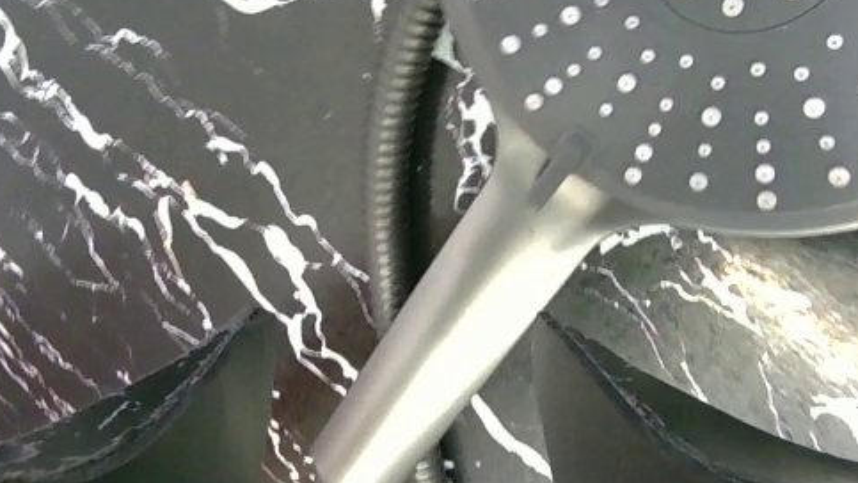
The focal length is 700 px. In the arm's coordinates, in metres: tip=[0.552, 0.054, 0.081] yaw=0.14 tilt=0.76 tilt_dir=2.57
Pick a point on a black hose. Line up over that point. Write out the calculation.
Black hose: at (404, 71)
Going straight down, the gripper lands at: (473, 276)
Error right in the image ≈ -0.032 m
Error up in the image ≈ 0.045 m
Image right, in the arm's axes = (cos(yaw), sin(yaw)) = (cos(0.14), sin(0.14)) = (0.990, 0.140)
Image up, in the arm's axes = (-sin(yaw), cos(yaw)) = (-0.140, 0.990)
Move = error right · image right + error up · image up = -0.032 · (0.990, 0.140) + 0.045 · (-0.140, 0.990) = (-0.038, 0.040) m
Goal = tip + move = (0.552, 0.054) + (-0.038, 0.040) = (0.514, 0.094) m
Distance to move = √((-0.038)² + 0.040²) = 0.055 m
Lined up to begin with (within 0.02 m)? 0.055 ≥ 0.02, so no
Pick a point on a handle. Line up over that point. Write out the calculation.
Handle: at (537, 217)
Going straight down, the gripper lands at: (473, 276)
Error right in the image ≈ 0.015 m
Error up in the image ≈ 0.018 m
Image right, in the arm's axes = (cos(yaw), sin(yaw)) = (cos(0.14), sin(0.14)) = (0.990, 0.140)
Image up, in the arm's axes = (-sin(yaw), cos(yaw)) = (-0.140, 0.990)
Move = error right · image right + error up · image up = 0.015 · (0.990, 0.140) + 0.018 · (-0.140, 0.990) = (0.012, 0.020) m
Goal = tip + move = (0.552, 0.054) + (0.012, 0.020) = (0.564, 0.074) m
Distance to move = √(0.012² + 0.020²) = 0.023 m
Lined up to begin with (within 0.02 m)? 0.023 ≥ 0.02, so no
